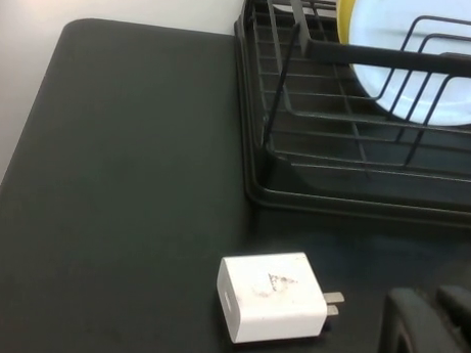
| the white charger real width | 61 mm |
| depth at the white charger | 359 mm |
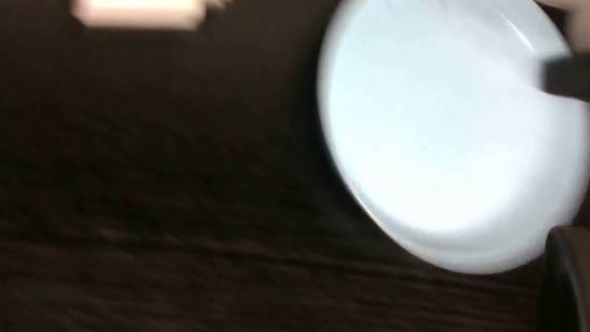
| the plate at (461, 159) real width | 198 mm |
| depth at the plate at (461, 159) | 403 mm |
